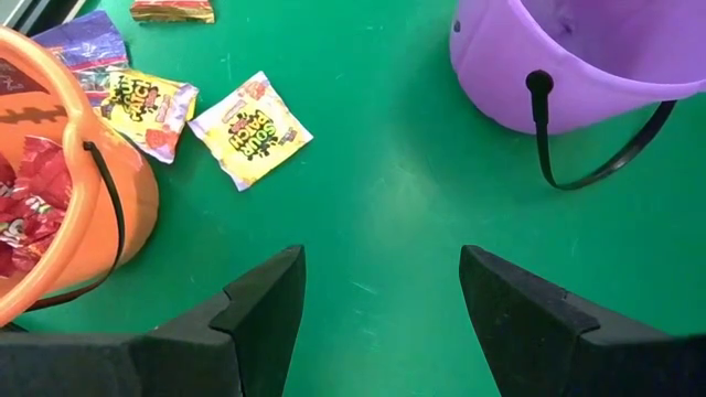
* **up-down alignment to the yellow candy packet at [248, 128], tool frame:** up by 1.0 cm
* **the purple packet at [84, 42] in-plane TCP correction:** left by 25.0 cm, then up by 8.1 cm
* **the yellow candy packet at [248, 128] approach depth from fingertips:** 21.3 cm
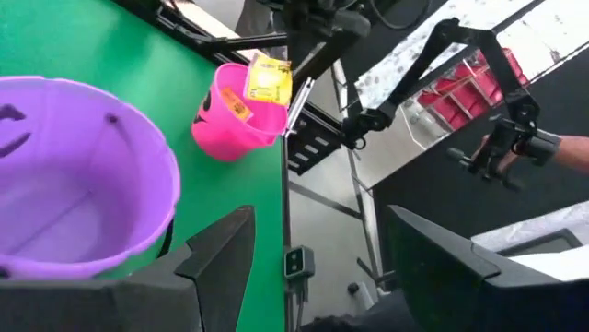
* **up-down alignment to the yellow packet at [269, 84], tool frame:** up by 2.1 cm
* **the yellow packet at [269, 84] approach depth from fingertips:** 37.0 cm
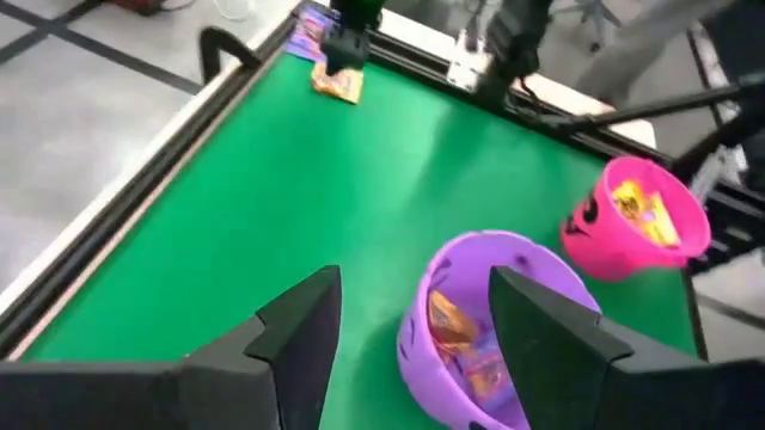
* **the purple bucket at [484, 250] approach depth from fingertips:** 25.4 cm
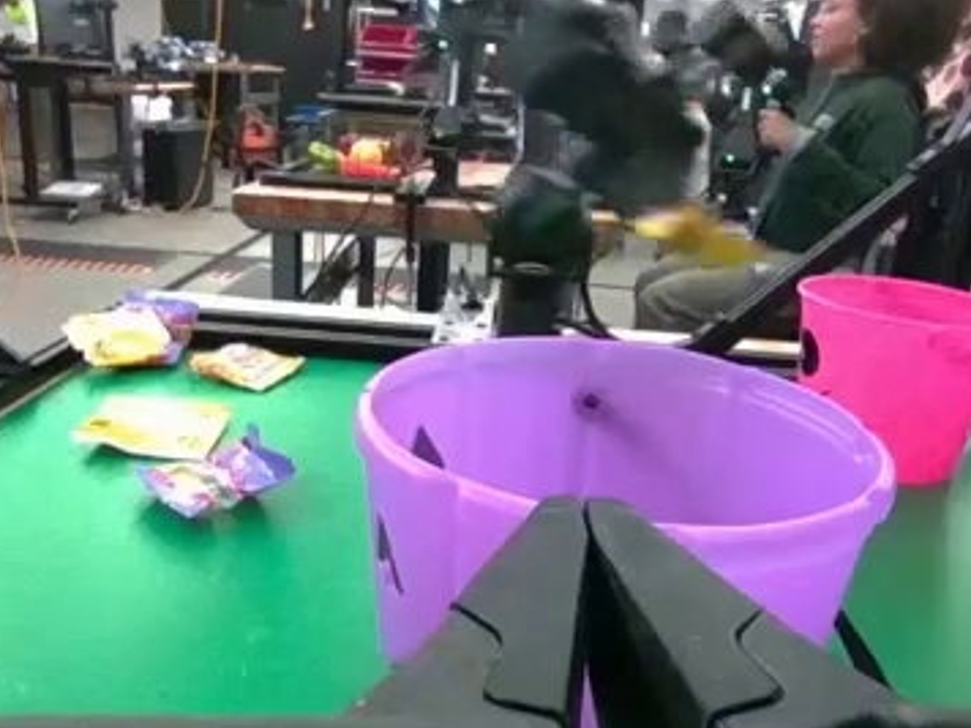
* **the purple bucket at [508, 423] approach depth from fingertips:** 25.3 cm
